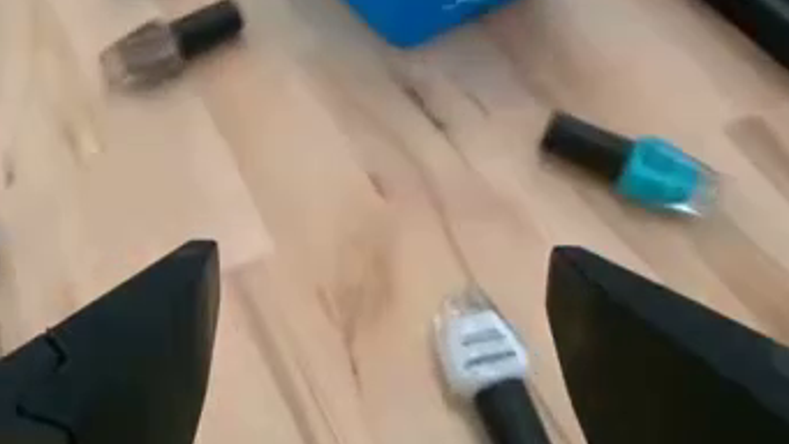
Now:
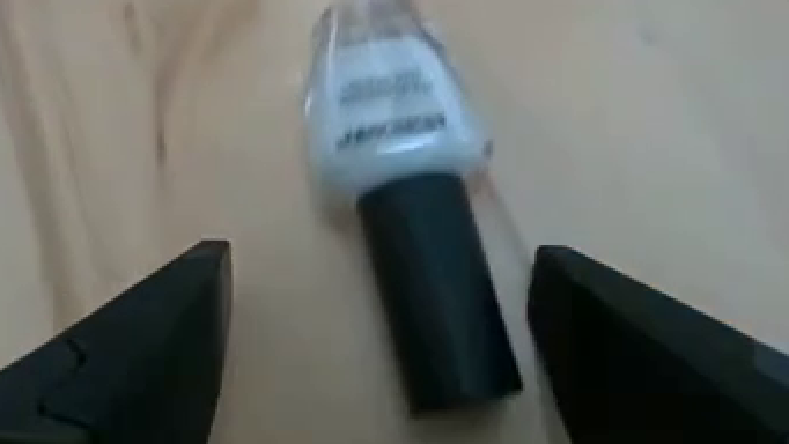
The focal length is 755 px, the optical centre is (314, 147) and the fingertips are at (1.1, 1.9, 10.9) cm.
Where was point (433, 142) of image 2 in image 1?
[510, 364]
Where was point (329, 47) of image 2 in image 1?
[448, 316]
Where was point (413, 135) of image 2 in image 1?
[500, 361]
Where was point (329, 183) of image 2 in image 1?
[459, 387]
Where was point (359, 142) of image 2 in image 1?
[475, 365]
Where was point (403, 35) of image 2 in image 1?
[484, 309]
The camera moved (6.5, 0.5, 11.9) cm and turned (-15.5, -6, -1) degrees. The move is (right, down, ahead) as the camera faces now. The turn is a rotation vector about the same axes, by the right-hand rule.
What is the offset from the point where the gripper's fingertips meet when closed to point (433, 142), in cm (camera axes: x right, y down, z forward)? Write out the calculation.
Same point in image 1: (510, 364)
Lens distortion: small
Corrected for the turn = (510, 364) rotated by (15.5, 6, 1) degrees = (586, 161)
Disparity in x = 586 - 433 = 153 px
Pixels from centre = 586 - 314 = 272 px
Depth = (focal length × move right - pixels from centre × move ahead) / disparity = (755 × 6.5 - 272 × 11.9) / 153 = (4907.5 - 3236.8) / 153 = 1670.7 / 153 = 10.9 cm
Right of the camera = (x - centre x) × depth / focal length = (433 - 314) × 10.9 / 755 = 1.7 cm
Down from the camera = (y - centre y) × depth / focal length = (142 - 147) × 10.9 / 755 = -0.1 cm
Offset = (right, down, depth) - fingertips = (1.7, -0.1, 10.9) - (1.1, 1.9, 10.9) = (0.6, -2.0, 0.0) cm
Between the fingers? no
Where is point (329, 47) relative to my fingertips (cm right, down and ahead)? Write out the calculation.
Same point in image 1: (448, 316)
Lens distortion: small
Corrected for the turn = (448, 316) rotated by (15.5, 6, 1) degrees = (526, 113)
Disparity in x = 526 - 329 = 197 px
Pixels from centre = 526 - 314 = 212 px
Depth = (focal length × move right - pixels from centre × move ahead) / disparity = (755 × 6.5 - 212 × 11.9) / 197 = (4907.5 - 2522.8) / 197 = 2384.7 / 197 = 12.1 cm
Right of the camera = (x - centre x) × depth / focal length = (329 - 314) × 12.1 / 755 = 0.2 cm
Down from the camera = (y - centre y) × depth / focal length = (47 - 147) × 12.1 / 755 = -1.6 cm
Offset = (right, down, depth) - fingertips = (0.2, -1.6, 12.1) - (1.1, 1.9, 10.9) = (-0.9, -3.5, 1.2) cm
Between the fingers? no
